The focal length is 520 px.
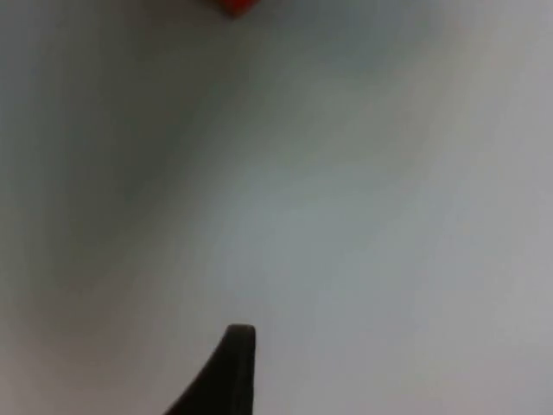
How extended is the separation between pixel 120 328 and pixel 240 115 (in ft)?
0.386

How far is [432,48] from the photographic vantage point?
247mm

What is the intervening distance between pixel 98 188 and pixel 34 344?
82mm

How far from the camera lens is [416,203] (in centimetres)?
26.0

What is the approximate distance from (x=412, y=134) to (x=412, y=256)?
6.1cm

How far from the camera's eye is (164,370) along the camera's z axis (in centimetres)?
26.4

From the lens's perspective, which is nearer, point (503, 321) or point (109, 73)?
point (109, 73)

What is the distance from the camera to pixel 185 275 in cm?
25.4

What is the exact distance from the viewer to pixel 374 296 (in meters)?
0.268

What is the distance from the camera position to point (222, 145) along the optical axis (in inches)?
9.59

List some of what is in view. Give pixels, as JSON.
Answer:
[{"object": "red cube", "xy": [235, 6]}]

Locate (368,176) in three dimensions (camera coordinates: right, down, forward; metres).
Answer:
(0.045, -0.022, 0.254)

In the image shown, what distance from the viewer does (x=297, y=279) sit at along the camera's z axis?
26.1cm

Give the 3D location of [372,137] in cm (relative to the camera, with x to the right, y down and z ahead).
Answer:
(4.6, -4.1, 25.1)

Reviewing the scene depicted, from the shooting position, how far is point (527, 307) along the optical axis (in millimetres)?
278

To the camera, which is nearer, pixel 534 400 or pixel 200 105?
pixel 200 105

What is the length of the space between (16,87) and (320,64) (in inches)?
5.25
